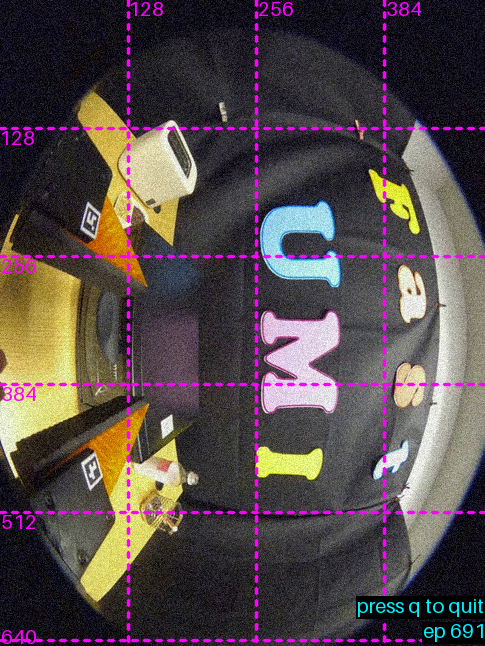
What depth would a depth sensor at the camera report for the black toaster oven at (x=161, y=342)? About 29.6 cm.
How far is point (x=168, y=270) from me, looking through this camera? About 32.2 cm.
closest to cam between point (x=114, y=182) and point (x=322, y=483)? Point (x=114, y=182).
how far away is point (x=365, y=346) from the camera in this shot About 67.9 cm.
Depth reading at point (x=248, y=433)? About 75.4 cm.
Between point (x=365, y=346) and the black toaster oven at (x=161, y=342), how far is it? About 75.1 cm.
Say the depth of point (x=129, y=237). About 24.7 cm.
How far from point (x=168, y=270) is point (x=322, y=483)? About 104.1 cm.
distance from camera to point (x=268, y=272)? About 70.9 cm.
